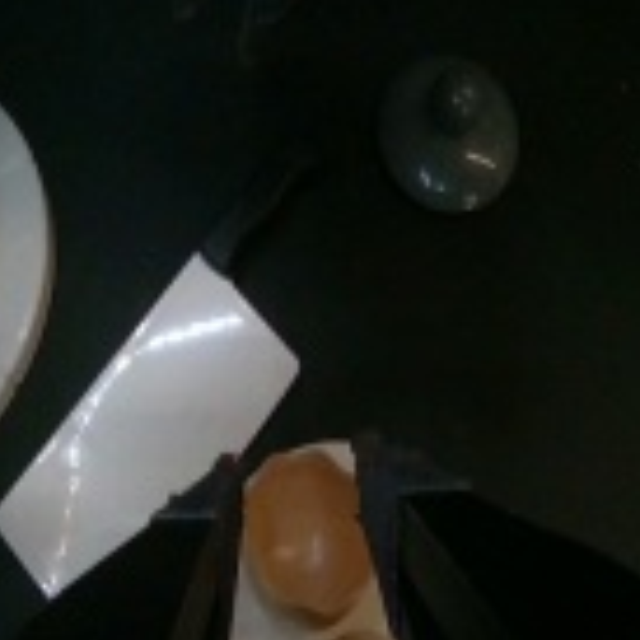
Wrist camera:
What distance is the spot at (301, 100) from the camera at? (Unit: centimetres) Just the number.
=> 33.4
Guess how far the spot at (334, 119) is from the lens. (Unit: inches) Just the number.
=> 13.1
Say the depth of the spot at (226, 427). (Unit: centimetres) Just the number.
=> 28.5
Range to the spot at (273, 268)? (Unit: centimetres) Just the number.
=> 30.9
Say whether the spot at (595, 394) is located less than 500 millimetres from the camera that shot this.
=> yep
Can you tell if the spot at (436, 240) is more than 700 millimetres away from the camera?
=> nope
